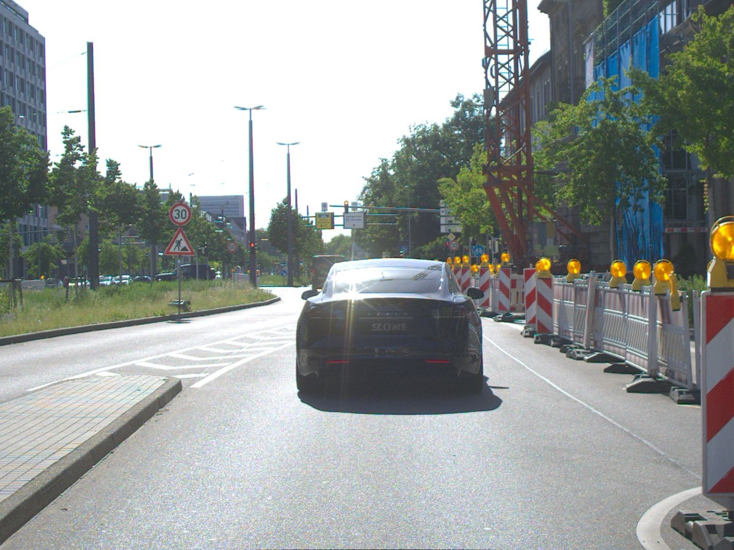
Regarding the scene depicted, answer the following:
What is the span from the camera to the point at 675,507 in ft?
29.9

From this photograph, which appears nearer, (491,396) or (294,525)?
(294,525)

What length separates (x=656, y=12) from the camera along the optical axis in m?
49.6

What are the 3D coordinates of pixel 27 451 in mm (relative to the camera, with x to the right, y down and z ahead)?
(-2352, 1216, 10905)

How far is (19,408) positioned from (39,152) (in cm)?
2999

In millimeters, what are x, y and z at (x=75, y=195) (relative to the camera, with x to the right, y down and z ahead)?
(-9753, -2665, 52674)

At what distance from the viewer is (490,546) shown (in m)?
8.07

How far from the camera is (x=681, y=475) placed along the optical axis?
10530 mm

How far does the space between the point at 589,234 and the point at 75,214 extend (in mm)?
17098

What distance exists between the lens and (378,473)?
10678 mm

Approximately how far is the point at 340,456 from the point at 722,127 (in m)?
20.9

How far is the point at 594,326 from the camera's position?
2353cm

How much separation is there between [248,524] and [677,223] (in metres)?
39.4

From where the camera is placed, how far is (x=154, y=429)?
13.3 metres

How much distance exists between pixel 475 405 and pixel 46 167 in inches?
1175

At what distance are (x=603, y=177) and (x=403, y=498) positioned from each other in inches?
1349

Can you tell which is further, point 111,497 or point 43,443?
point 43,443

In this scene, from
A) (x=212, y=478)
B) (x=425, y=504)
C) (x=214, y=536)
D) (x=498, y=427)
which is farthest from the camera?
(x=498, y=427)

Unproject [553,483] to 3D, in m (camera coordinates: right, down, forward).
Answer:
(1.22, 1.35, 10.27)

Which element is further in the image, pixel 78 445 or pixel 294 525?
pixel 78 445

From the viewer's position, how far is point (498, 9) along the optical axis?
157 feet

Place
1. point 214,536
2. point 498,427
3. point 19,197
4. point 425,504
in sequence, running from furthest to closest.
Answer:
1. point 19,197
2. point 498,427
3. point 425,504
4. point 214,536

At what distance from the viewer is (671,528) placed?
338 inches
